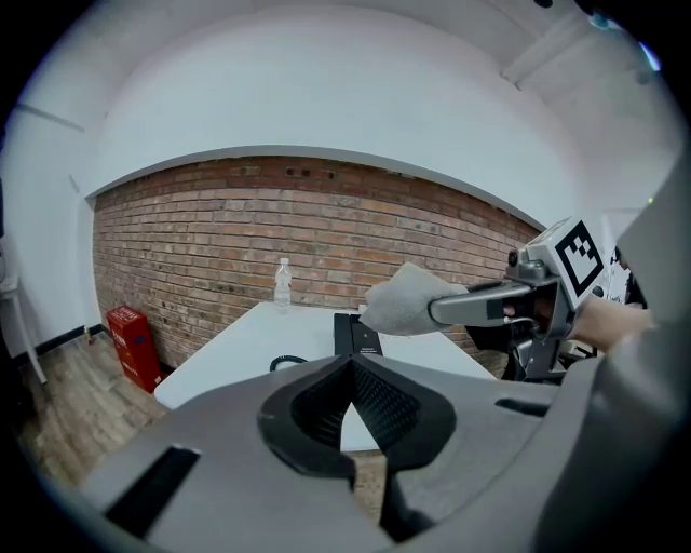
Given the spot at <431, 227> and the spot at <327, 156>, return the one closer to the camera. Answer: the spot at <327, 156>
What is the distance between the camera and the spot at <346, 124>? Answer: 52.5 centimeters
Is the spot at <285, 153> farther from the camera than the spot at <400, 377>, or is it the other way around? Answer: the spot at <285, 153>
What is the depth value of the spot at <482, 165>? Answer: 58.6 centimeters
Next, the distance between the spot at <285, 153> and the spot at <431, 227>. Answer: 77.6 centimeters
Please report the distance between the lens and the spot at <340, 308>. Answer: 78.3 centimeters
